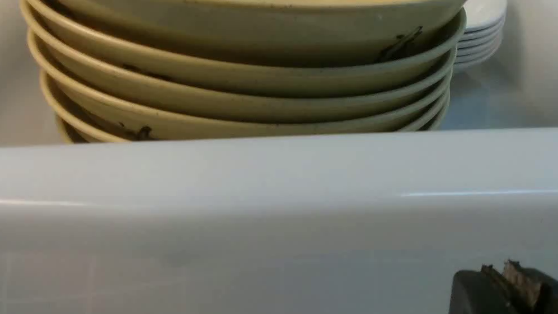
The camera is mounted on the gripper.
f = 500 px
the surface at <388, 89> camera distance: 198 mm
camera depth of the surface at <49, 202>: 119 mm
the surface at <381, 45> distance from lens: 184 mm
